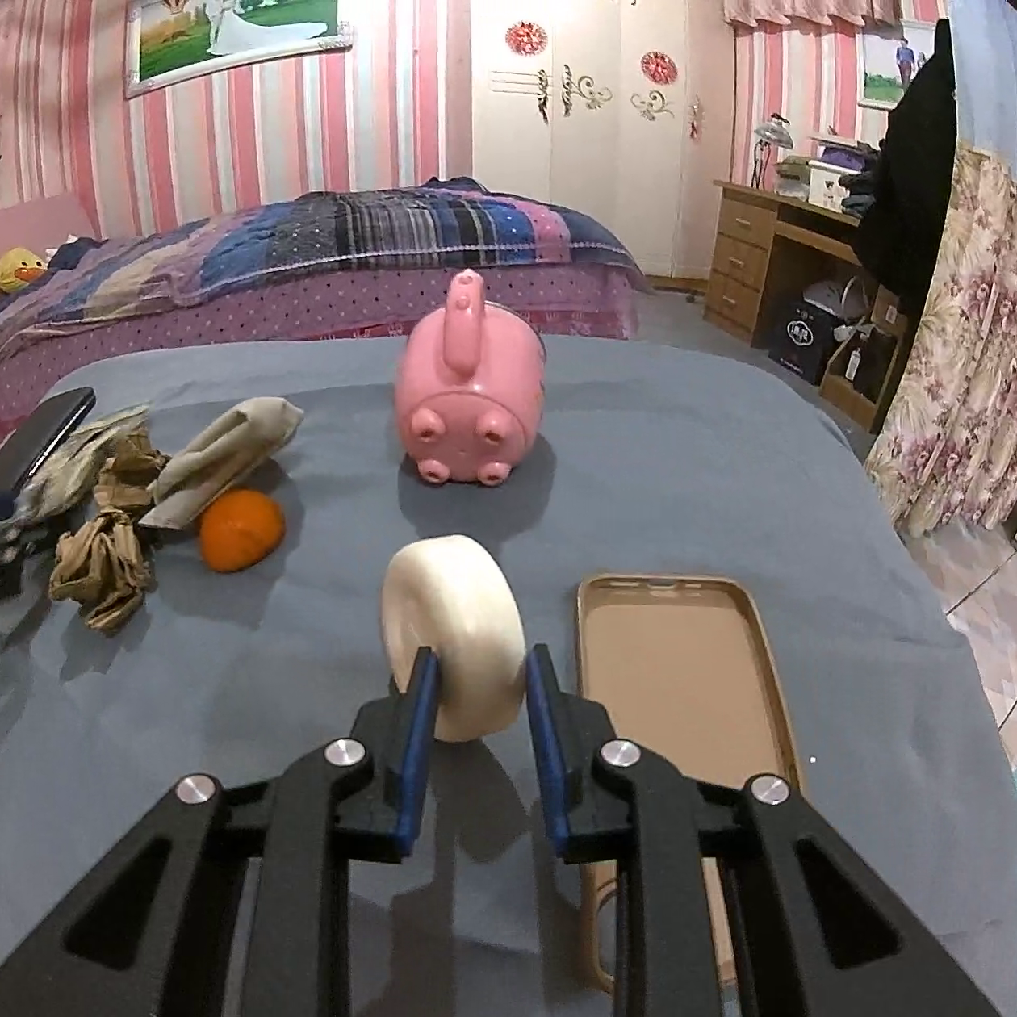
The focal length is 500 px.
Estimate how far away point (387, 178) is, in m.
2.33
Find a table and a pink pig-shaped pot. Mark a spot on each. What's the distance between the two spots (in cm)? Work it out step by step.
Table: at (639, 451), depth ≈ 26.6 cm
Pink pig-shaped pot: at (469, 420), depth ≈ 21.3 cm
Offset in the image plane ≈ 9.4 cm
Depth offset = 26.6 - 21.3 = 5.3 cm
Total distance = √(offset in the image plane² + depth offset²) = √(9.4² + 5.3²) = 10.8 cm
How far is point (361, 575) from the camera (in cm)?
20.1
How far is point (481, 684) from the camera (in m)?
0.11
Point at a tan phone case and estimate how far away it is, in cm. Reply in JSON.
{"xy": [680, 661], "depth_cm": 16.5}
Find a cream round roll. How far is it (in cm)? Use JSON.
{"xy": [458, 637], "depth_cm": 11.0}
